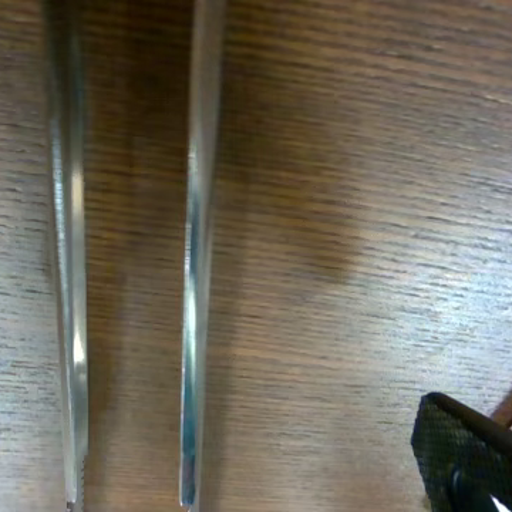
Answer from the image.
Is the gap between the fingertips and the shiny metal handle @ <195, 201> smaller than 4 in?
yes

